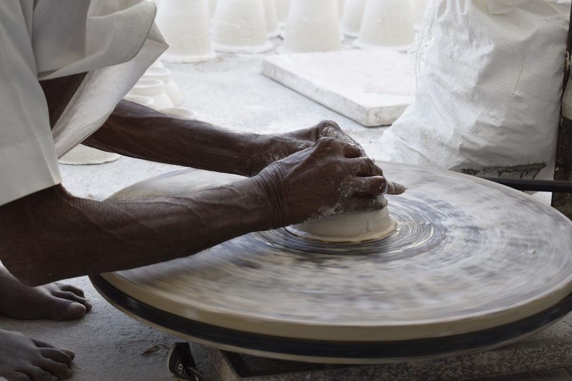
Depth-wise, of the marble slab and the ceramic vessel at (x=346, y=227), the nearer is the ceramic vessel.
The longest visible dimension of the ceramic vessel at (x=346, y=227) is 0.12 m.
